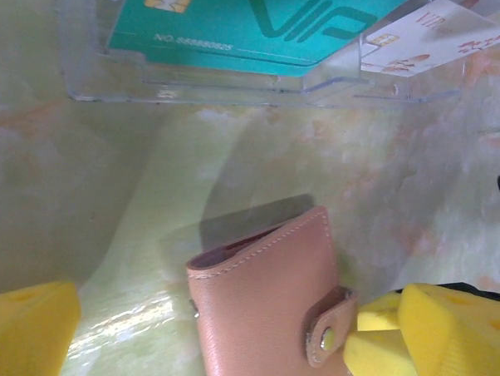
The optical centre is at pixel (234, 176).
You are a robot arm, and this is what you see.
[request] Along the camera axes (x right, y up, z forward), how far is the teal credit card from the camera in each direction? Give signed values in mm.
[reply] (13, 48, 103)
